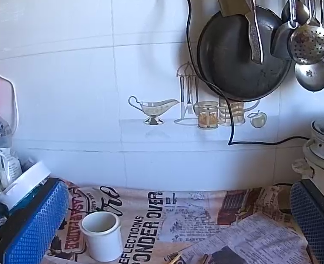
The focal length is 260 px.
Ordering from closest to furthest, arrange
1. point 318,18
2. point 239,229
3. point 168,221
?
point 318,18
point 239,229
point 168,221

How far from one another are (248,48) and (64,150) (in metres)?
0.599

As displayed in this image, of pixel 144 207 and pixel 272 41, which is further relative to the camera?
pixel 144 207

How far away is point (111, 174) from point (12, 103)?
391 millimetres

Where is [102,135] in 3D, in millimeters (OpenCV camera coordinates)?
(-171, 13, 747)

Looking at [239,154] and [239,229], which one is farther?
[239,154]

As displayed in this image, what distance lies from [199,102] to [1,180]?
585mm

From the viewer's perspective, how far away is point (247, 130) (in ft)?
2.294

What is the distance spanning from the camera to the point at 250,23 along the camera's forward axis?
20.32 inches

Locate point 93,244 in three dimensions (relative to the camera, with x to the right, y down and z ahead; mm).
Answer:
(-154, 251, 536)

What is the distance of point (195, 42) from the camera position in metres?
0.640

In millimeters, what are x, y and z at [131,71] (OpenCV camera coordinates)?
(-81, -158, 683)

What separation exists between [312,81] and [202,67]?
279 millimetres

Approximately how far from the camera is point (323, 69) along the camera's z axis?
55.8 cm

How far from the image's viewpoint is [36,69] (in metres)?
0.708

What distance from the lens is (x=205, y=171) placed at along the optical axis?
748 mm

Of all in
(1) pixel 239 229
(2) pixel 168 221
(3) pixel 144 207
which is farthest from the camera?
(3) pixel 144 207

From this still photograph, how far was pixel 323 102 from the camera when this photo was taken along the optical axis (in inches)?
25.61

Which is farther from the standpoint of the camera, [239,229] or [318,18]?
[239,229]

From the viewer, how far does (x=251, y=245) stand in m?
0.574

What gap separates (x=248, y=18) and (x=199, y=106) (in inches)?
10.51

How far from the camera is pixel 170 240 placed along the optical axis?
24.74 inches

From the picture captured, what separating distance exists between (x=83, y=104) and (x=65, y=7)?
0.282 metres
